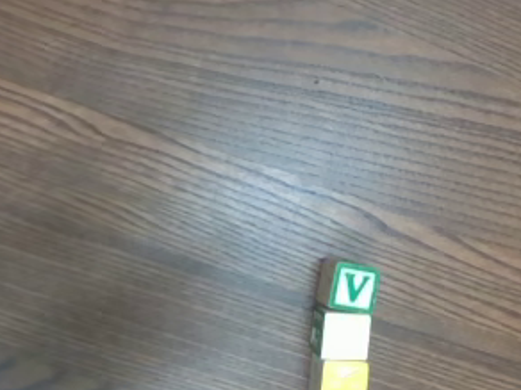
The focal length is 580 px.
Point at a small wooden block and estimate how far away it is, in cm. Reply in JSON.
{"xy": [341, 330], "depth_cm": 36.5}
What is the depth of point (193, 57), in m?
0.376
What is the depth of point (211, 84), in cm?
37.8
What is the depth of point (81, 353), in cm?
36.5
